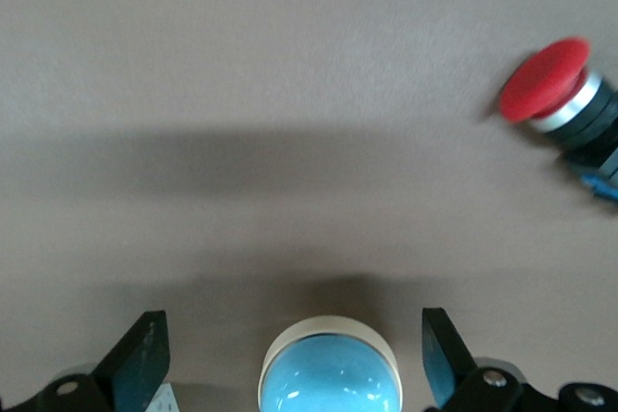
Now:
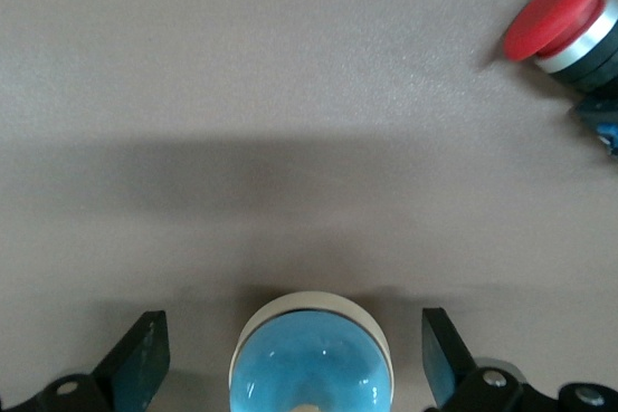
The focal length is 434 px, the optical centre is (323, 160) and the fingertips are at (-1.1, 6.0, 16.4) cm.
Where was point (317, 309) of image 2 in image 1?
[333, 333]
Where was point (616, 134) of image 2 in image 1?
[597, 184]
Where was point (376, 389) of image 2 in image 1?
[386, 401]
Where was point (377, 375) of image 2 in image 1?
[387, 389]
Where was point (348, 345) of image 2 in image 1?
[361, 364]
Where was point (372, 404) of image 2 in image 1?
out of view
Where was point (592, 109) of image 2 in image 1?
[577, 162]
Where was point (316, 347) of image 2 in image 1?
[334, 368]
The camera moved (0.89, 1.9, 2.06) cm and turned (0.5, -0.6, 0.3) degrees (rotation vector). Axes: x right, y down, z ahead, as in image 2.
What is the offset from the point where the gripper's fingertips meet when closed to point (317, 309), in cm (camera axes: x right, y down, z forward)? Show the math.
In image 1: (333, 333)
Lens distortion: small
With the camera's turn undone = (333, 333) rotated by (-0.5, 0.6, -0.3) degrees = (339, 337)
Disparity in y = 337 - 309 = 28 px
Pixels from centre = 337 - 160 = 177 px
Depth = (focal length * move down - pixels from centre * move ahead) / disparity = (434 * 1.9 - 177 * 2.06) / 28 = (824.6 - 364.62) / 28 = 459.98 / 28 = 16.4 cm
Right of the camera = (x - centre x) * depth / focal length = (317 - 323) * 16.4 / 434 = -0.2 cm
Down from the camera = (y - centre y) * depth / focal length = (309 - 160) * 16.4 / 434 = 5.6 cm
From the fingertips = (right, down, depth) - fingertips = (-0.2, 5.6, 16.4) - (-1.1, 6.0, 16.4) = (0.9, -0.4, 0.0) cm
Would the fingertips close on that exact spot? yes
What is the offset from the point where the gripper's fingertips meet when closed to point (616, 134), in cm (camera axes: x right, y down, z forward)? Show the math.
In image 1: (597, 184)
Lens distortion: small
With the camera's turn undone = (597, 184) rotated by (-0.5, 0.6, -0.3) degrees = (604, 187)
Disparity in y = 187 - 134 = 53 px
Pixels from centre = 187 - 160 = 27 px
Depth = (focal length * move down - pixels from centre * move ahead) / disparity = (434 * 1.9 - 27 * 2.06) / 53 = (824.6 - 55.62) / 53 = 768.98 / 53 = 14.5 cm
Right of the camera = (x - centre x) * depth / focal length = (616 - 323) * 14.5 / 434 = 9.8 cm
Down from the camera = (y - centre y) * depth / focal length = (134 - 160) * 14.5 / 434 = -0.9 cm
From the fingertips = (right, down, depth) - fingertips = (9.8, -0.9, 14.5) - (-1.1, 6.0, 16.4) = (10.9, -6.9, -1.9) cm
Would the fingertips close on that exact spot? no
